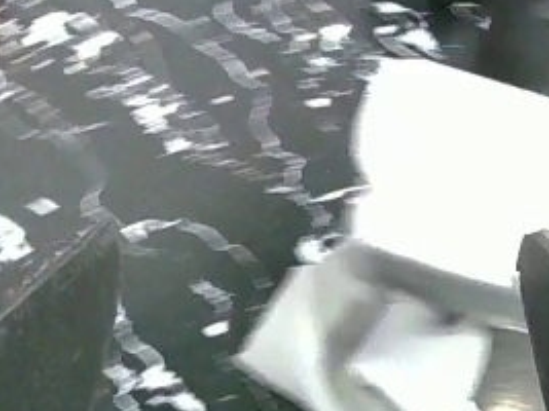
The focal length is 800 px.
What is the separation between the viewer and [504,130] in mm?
159

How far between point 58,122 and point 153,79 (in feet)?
0.171

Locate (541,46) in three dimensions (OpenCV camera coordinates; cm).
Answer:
(7.5, -4.4, 21.6)

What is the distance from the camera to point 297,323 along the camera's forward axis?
32.4cm

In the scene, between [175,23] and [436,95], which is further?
[175,23]

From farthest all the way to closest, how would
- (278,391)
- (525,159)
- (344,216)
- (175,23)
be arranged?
1. (175,23)
2. (344,216)
3. (278,391)
4. (525,159)

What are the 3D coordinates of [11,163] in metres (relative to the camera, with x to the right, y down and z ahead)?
(-0.117, -0.019, 0.366)

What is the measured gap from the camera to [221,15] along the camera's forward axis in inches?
17.24

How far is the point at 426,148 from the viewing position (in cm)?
16.0

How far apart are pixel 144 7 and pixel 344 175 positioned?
15.1 centimetres

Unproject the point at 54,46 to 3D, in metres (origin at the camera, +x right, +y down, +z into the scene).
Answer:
(-0.112, -0.082, 0.412)

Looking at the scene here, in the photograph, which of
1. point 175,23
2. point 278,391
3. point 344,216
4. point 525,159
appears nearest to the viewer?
point 525,159

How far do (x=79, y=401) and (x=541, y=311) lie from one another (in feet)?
0.254

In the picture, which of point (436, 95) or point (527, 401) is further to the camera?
point (527, 401)

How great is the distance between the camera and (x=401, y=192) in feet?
0.519

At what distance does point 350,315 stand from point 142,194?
4.25 inches

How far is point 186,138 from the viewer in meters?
0.383

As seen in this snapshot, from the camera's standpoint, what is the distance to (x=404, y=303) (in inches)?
12.69

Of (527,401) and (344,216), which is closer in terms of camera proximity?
(527,401)

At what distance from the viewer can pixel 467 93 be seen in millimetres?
163

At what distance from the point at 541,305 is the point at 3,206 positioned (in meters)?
0.271

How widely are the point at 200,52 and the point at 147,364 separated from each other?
0.175 m

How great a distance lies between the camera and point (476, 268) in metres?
0.151
